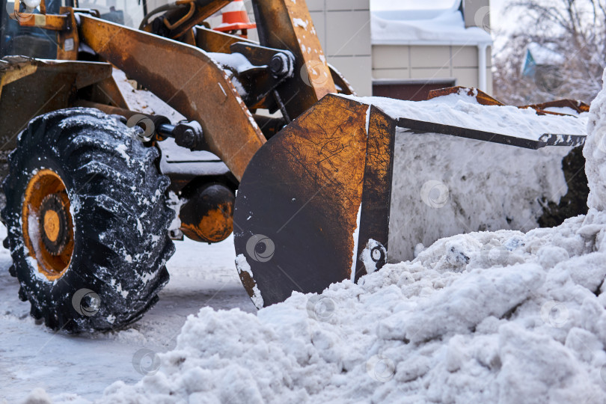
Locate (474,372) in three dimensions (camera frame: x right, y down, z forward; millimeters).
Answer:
(427, 423, 1528)

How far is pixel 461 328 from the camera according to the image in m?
1.70

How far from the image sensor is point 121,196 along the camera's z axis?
2.84 m

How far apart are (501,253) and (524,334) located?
0.68 metres

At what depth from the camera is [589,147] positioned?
7.00 feet

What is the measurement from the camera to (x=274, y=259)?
271cm

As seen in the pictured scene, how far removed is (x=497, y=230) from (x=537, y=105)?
1.41 metres

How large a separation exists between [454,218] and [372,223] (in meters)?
0.82

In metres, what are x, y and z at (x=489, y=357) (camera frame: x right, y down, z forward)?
(0.46, 0.39, 1.52)

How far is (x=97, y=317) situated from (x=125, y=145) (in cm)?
84

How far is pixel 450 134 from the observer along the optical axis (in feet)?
8.42

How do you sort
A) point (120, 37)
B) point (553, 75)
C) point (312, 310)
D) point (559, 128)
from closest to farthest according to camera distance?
point (312, 310)
point (559, 128)
point (120, 37)
point (553, 75)

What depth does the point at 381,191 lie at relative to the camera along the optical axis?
243 cm

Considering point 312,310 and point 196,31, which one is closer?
point 312,310

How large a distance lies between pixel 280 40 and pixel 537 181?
164 centimetres

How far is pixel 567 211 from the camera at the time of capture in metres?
3.43

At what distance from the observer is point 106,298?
2.90 m

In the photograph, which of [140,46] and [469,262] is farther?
[140,46]

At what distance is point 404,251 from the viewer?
2.84 metres

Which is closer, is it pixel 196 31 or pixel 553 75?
pixel 196 31

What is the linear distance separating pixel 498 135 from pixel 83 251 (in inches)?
76.5

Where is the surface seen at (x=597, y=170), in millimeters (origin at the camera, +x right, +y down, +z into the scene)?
(1007, -106, 2102)

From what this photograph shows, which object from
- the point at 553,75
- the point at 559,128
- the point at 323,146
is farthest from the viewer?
the point at 553,75
